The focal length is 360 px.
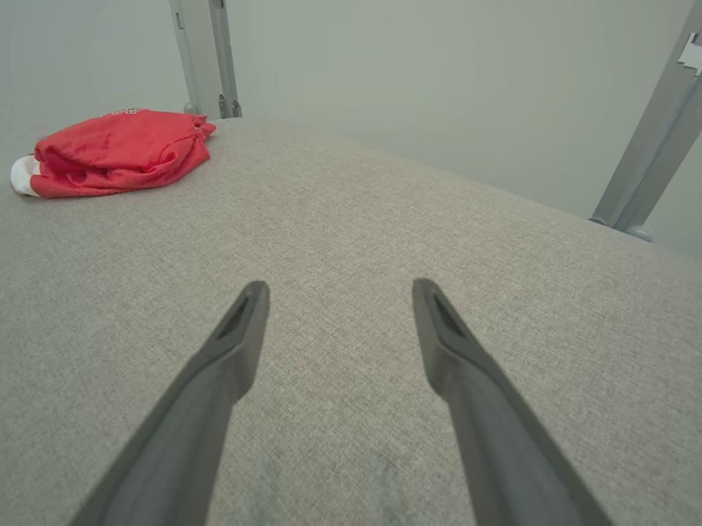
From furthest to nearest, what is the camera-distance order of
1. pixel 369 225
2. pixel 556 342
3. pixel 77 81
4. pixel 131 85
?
1. pixel 131 85
2. pixel 77 81
3. pixel 369 225
4. pixel 556 342

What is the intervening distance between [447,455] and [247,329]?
0.392ft

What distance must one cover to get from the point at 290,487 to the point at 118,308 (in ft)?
0.522

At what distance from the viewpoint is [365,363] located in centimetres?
19.2

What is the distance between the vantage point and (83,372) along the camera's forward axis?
0.189 meters

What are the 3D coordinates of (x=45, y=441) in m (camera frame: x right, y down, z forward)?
(-0.151, 0.089, 0.163)

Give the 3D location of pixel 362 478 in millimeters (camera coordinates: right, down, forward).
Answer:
(5, 91, 151)

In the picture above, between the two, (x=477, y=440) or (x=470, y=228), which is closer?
(x=477, y=440)

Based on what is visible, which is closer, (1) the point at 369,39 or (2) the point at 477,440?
(2) the point at 477,440

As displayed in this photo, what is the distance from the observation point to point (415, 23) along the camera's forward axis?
2.100 ft

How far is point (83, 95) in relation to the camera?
770 mm

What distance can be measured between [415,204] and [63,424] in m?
0.292

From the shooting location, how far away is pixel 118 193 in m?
0.332

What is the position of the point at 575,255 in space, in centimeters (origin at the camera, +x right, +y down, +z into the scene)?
(16.9, -0.6, 28.2)

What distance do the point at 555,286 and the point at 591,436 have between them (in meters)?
0.105

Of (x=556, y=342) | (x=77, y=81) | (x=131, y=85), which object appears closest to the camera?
(x=556, y=342)

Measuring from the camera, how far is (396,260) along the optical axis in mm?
259

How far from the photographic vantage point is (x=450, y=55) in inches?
24.76

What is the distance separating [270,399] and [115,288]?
0.472ft

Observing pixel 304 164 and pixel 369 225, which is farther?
pixel 304 164

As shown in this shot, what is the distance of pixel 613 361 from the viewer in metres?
0.200

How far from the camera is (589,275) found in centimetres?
26.0

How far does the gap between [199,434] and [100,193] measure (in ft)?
1.153
